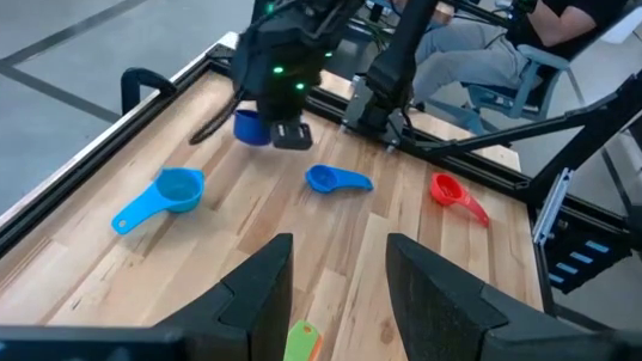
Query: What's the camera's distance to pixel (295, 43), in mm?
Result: 447 millimeters
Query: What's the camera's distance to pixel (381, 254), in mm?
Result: 618 millimeters
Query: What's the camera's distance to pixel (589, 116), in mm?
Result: 680 millimeters
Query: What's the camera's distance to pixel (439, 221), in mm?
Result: 709 millimeters
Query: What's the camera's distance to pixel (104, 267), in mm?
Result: 468 millimeters
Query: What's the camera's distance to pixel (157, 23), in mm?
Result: 2528 millimeters
